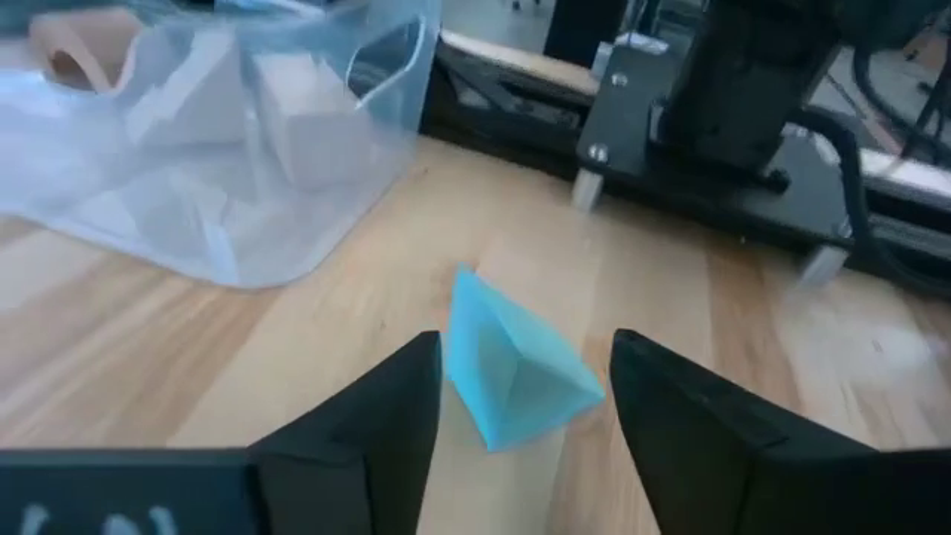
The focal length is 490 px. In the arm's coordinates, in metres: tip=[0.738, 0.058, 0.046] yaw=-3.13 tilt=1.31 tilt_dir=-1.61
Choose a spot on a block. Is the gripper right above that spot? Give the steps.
Block: pixel (556, 385)
Going straight down, the gripper lands at: (515, 392)
Offset right in the image ≈ 0.009 m
Offset up in the image ≈ 0.001 m
Image right, in the arm's axes = (cos(yaw), sin(yaw)) = (cos(-3.13), sin(-3.13)) = (-1.000, -0.012)
Image up, in the arm's axes = (-sin(yaw), cos(yaw)) = (0.012, -1.000)
Move = offset right * image right + offset up * image up = 0.009 * (-1.000, -0.012) + 0.001 * (0.012, -1.000) = (-0.009, -0.001) m
Goal = tip + move = (0.738, 0.058) + (-0.009, -0.001) = (0.729, 0.057) m
Distance to move = sqrt((-0.009)^2 + (-0.001)^2) = 0.009 m
Lined up (within 0.02 m)? 0.009 < 0.02, so yes
